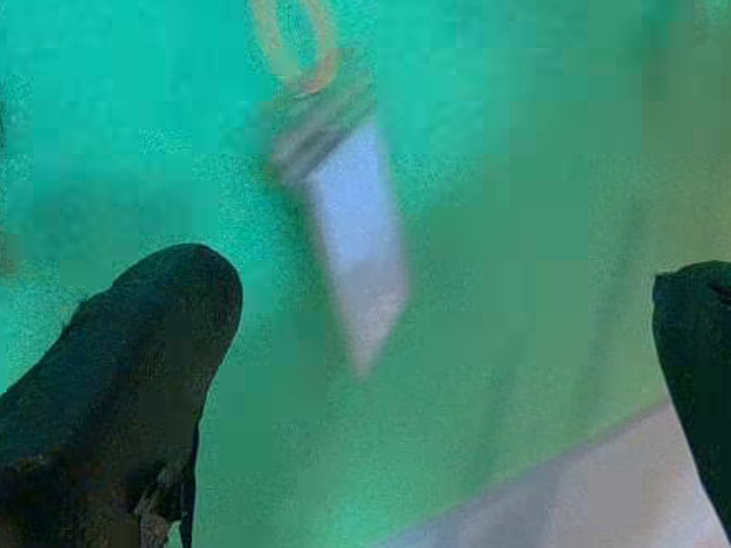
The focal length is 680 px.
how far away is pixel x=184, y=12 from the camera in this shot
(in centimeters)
16.6
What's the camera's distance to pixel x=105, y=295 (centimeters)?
8.4
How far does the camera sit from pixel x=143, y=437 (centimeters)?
7.1
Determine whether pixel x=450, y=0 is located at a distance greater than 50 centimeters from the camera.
No
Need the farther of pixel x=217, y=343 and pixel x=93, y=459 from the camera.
pixel x=217, y=343
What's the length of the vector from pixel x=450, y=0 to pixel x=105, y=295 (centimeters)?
15.7
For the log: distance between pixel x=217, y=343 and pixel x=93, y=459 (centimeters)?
3.3
